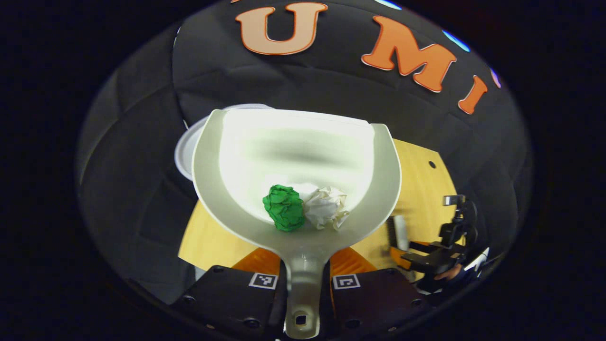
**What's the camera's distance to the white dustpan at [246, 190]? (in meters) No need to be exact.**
0.13 m.

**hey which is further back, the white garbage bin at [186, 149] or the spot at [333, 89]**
The spot at [333, 89].

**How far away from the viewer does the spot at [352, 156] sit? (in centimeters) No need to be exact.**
15 cm.

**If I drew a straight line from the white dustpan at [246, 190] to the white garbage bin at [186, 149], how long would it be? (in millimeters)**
216 mm.

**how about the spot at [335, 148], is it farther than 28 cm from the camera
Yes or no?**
No.

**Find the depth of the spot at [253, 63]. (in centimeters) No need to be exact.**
28 cm.

